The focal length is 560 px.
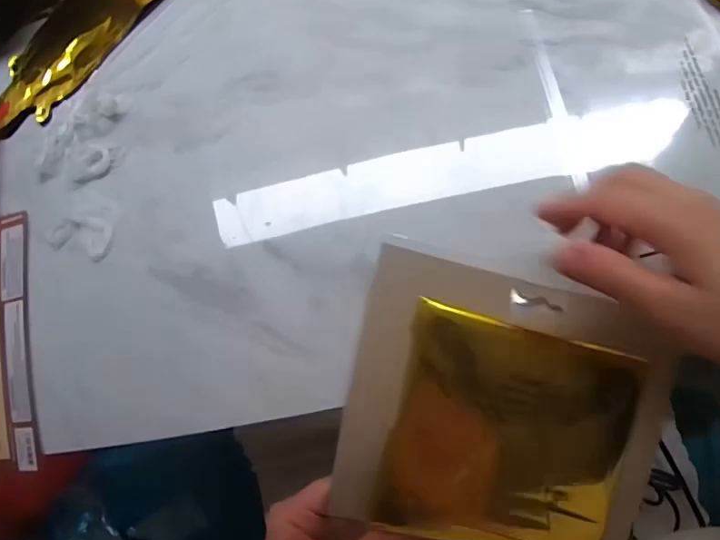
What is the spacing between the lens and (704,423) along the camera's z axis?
0.560 metres

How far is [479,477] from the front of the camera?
0.298 m

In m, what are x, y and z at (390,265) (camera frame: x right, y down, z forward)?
(0.017, -0.002, 0.313)

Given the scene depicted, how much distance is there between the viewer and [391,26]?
37.7 centimetres

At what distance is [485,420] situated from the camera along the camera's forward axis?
0.298m

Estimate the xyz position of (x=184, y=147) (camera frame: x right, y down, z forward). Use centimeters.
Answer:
(-13.3, -8.7, 39.4)

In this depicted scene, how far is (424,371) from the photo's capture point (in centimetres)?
30.5

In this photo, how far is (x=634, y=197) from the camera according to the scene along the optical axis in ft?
0.794

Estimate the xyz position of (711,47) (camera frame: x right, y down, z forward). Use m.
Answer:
(0.252, -0.172, 0.333)

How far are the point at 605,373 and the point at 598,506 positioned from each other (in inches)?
3.34

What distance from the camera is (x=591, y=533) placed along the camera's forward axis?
29.1 centimetres

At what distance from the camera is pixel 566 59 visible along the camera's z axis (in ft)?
1.154

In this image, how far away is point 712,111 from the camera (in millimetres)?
324
